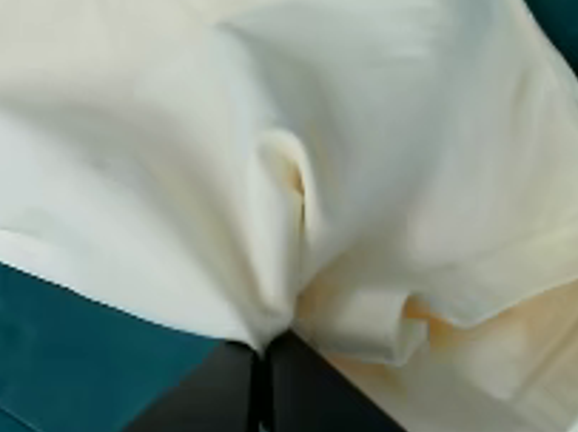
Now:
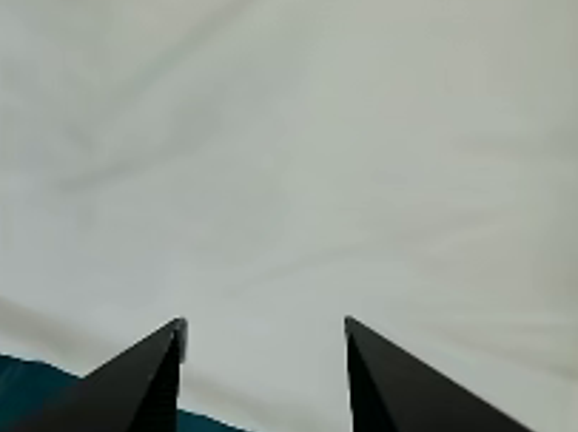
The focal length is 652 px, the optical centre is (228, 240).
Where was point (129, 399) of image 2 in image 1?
on the gripper
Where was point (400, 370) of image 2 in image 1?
on the gripper
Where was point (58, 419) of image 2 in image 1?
on the gripper
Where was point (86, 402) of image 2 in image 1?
on the gripper
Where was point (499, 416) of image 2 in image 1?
on the gripper
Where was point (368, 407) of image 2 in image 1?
on the gripper
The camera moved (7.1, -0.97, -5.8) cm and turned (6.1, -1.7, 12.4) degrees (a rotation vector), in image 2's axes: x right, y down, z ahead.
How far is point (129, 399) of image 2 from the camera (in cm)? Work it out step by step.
In image 1: it moves with the camera, so can't triangulate
Depth by eye ≈ 12.3 cm
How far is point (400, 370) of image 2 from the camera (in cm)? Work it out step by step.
In image 1: it moves with the camera, so can't triangulate
Depth by eye ≈ 13.0 cm
